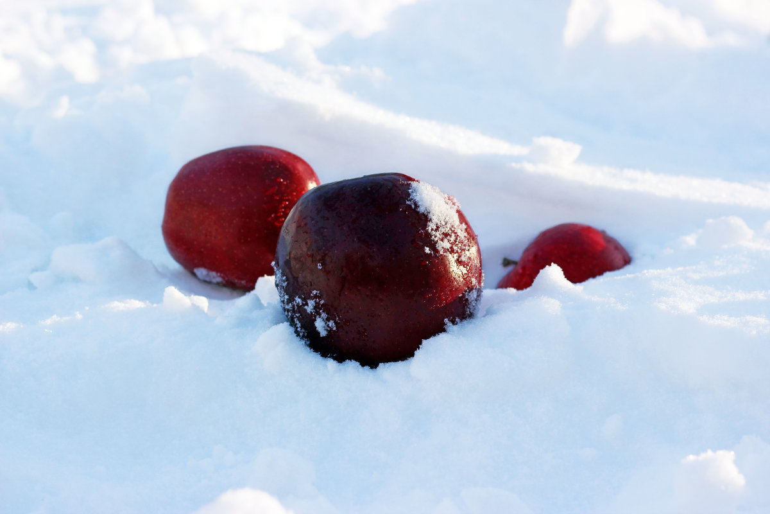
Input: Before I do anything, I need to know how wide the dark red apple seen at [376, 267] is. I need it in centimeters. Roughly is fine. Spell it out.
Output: eight centimetres
